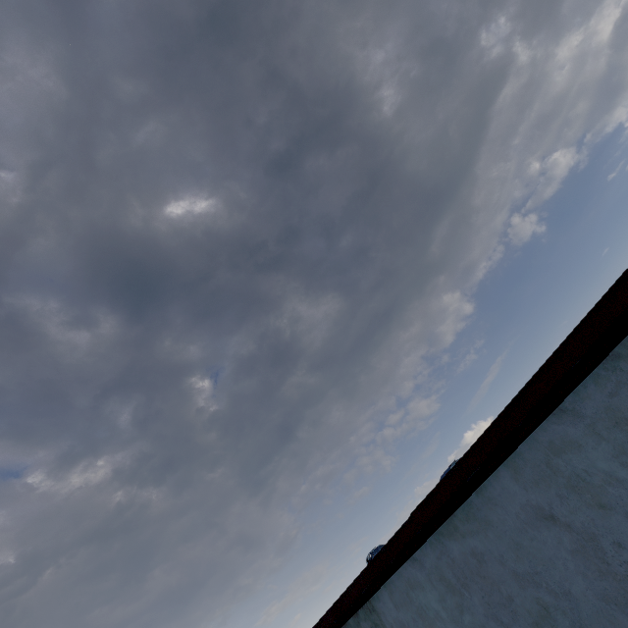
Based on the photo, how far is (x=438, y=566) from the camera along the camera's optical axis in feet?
11.3

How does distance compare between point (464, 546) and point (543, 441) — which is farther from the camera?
point (464, 546)

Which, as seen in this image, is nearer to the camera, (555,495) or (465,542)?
(555,495)

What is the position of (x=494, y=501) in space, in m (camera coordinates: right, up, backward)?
(1.72, -1.80, -3.00)

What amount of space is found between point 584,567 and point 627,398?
1402mm

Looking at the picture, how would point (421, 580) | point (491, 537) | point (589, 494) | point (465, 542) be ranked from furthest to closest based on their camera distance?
point (421, 580)
point (465, 542)
point (491, 537)
point (589, 494)

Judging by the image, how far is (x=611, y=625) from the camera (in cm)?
235

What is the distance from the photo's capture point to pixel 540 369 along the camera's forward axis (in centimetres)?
264

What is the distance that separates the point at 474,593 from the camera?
3.14 meters

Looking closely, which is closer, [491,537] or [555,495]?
[555,495]

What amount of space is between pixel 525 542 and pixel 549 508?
0.42 metres

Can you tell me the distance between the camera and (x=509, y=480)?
2.89 metres

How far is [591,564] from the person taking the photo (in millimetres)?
2441

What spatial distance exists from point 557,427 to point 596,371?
55 centimetres

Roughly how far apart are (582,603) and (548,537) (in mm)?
459

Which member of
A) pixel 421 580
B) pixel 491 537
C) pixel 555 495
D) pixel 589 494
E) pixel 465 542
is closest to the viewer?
pixel 589 494

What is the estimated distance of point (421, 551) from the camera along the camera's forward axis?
3.61 m

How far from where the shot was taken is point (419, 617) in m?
3.63

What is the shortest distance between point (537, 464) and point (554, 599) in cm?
108

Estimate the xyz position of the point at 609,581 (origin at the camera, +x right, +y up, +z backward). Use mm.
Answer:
(2221, -2007, -2357)

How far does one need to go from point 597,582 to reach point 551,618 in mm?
571

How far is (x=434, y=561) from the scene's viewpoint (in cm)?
349

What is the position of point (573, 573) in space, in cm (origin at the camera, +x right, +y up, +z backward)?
(209, -209, -253)
